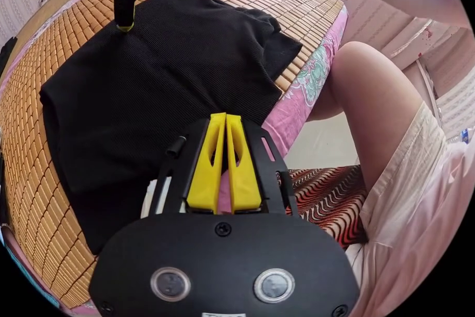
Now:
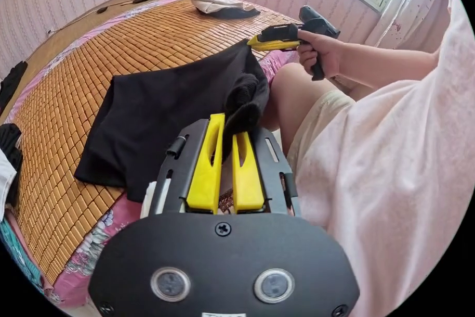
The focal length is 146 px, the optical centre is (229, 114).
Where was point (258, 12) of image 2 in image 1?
out of view
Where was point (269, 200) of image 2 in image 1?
on the gripper
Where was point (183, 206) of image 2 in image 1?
on the gripper
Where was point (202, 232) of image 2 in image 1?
on the gripper
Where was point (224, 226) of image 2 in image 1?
on the gripper
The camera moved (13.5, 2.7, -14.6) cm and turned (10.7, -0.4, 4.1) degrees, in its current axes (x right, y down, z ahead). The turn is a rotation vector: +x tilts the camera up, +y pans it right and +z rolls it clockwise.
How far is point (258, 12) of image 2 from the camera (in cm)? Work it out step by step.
Match in image 1: out of view, so can't triangulate
Depth ~ 75.8 cm
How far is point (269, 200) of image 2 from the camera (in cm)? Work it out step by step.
Match in image 1: it moves with the camera, so can't triangulate
Depth ~ 6.1 cm
